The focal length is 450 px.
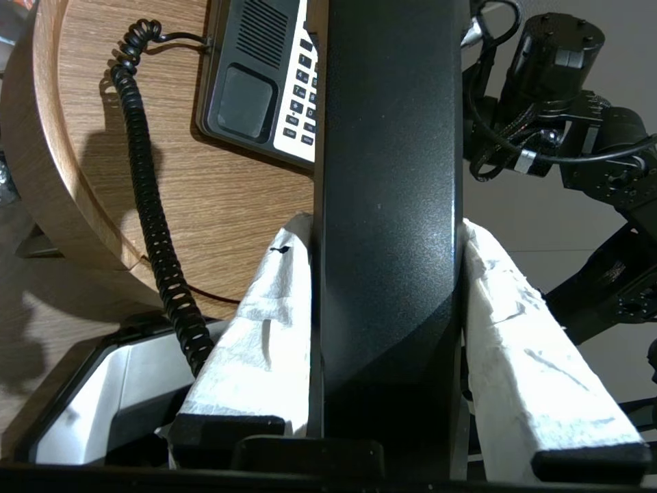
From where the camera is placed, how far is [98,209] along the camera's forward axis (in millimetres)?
341

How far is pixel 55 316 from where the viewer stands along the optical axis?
842 mm

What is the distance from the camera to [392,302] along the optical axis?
0.316 feet

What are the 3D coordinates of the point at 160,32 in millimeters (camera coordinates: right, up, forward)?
(-139, 178, 372)

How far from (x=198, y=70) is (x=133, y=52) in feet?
0.21

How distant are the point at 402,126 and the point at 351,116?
0.01 metres

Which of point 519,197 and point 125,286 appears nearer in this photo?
point 125,286

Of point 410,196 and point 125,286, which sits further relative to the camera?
point 125,286

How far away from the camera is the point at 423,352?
0.311 feet

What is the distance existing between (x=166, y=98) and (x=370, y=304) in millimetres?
362

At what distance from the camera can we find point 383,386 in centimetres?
9.4

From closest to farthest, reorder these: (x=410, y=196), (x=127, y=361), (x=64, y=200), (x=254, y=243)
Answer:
1. (x=410, y=196)
2. (x=64, y=200)
3. (x=254, y=243)
4. (x=127, y=361)

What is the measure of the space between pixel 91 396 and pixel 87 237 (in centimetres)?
40.9

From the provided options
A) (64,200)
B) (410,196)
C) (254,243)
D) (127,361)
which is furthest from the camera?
(127,361)

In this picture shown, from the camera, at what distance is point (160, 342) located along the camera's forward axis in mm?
718

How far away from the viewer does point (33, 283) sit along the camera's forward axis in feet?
2.68

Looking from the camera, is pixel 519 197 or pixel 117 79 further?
pixel 519 197

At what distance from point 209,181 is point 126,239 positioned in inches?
4.07

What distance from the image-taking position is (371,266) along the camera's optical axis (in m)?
0.10

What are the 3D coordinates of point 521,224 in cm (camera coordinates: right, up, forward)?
(38.1, 4.2, 85.8)

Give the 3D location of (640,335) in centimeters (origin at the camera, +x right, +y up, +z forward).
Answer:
(50.8, -14.5, 69.5)

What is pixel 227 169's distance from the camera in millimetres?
439
